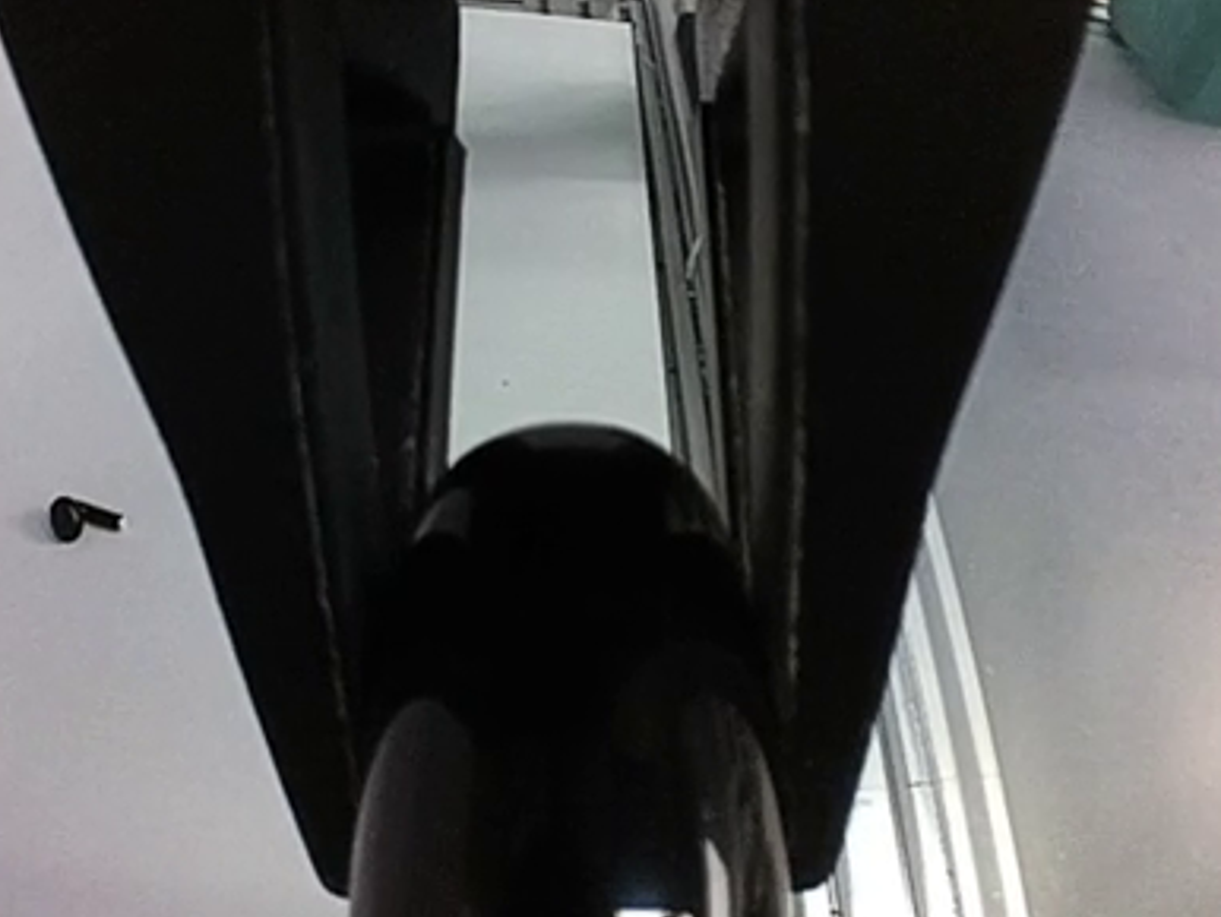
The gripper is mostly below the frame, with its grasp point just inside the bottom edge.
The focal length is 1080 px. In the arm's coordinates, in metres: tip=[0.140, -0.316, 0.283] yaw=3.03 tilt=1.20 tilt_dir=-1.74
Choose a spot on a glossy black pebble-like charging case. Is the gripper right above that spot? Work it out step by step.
Glossy black pebble-like charging case: pixel (574, 760)
Where the gripper would land: (578, 884)
Gap right in the image ≈ -0.007 m
Gap up in the image ≈ -0.005 m, after correcting for the viewing angle (in raw pixels, the point is above the landing spot)
Image right, in the arm's axes = (cos(yaw), sin(yaw)) = (cos(3.03), sin(3.03)) = (-0.994, 0.111)
Image up, in the arm's axes = (-sin(yaw), cos(yaw)) = (-0.111, -0.994)
Move = gap right × image right + gap up × image up = -0.007 × (-0.994, 0.111) + (-0.005) × (-0.111, -0.994) = (0.008, 0.004) m
Target = tip + move = (0.140, -0.316) + (0.008, 0.004) = (0.148, -0.312) m
Length of the move = √(0.008² + 0.004²) = 0.009 m
Lined up (within 0.02 m)? 0.009 < 0.02, so yes
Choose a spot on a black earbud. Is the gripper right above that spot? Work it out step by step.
Black earbud: pixel (83, 516)
Where the gripper would land: (578, 884)
Gap right in the image ≈ -0.173 m
Gap up in the image ≈ 0.201 m
Image right, in the arm's axes = (cos(yaw), sin(yaw)) = (cos(3.03), sin(3.03)) = (-0.994, 0.111)
Image up, in the arm's axes = (-sin(yaw), cos(yaw)) = (-0.111, -0.994)
Move = gap right × image right + gap up × image up = -0.173 × (-0.994, 0.111) + 0.201 × (-0.111, -0.994) = (0.150, -0.219) m
Target = tip + move = (0.140, -0.316) + (0.150, -0.219) = (0.290, -0.535) m
Length of the move = √(0.150² + (-0.219)²) = 0.265 m
Lined up (within 0.02 m)? 0.265 ≥ 0.02, so no
